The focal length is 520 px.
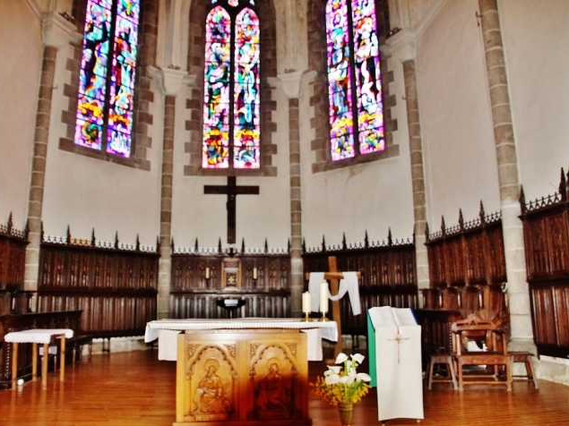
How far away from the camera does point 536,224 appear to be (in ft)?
27.5

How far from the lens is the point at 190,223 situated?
1433cm

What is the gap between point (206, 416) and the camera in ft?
15.3

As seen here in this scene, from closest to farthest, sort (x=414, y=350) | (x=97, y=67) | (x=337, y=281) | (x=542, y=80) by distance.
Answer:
(x=414, y=350) → (x=542, y=80) → (x=337, y=281) → (x=97, y=67)

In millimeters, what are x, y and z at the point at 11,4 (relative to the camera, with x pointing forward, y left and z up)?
(10329, 5477, 4175)

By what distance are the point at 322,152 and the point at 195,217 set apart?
400 cm

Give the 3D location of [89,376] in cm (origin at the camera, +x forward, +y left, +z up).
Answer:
(847, 320, -268)

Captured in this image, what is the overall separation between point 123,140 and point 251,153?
361cm

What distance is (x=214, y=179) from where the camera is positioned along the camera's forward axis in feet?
48.3

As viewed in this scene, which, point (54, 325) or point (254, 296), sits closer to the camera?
point (54, 325)

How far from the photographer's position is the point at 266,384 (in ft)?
15.6

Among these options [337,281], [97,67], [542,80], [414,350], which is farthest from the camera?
[97,67]

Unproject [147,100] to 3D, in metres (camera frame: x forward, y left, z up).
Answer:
(14.42, 3.82, 3.13)

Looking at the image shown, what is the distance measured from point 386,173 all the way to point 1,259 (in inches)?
353

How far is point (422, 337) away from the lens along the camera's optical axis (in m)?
9.15

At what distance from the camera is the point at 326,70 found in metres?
15.2

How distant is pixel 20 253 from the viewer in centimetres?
1083

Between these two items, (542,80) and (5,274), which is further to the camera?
(5,274)

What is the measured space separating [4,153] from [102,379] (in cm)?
512

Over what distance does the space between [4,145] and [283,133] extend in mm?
7484

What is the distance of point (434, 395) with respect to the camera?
6711 mm

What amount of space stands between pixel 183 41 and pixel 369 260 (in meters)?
8.16

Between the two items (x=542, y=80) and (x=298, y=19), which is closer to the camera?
(x=542, y=80)
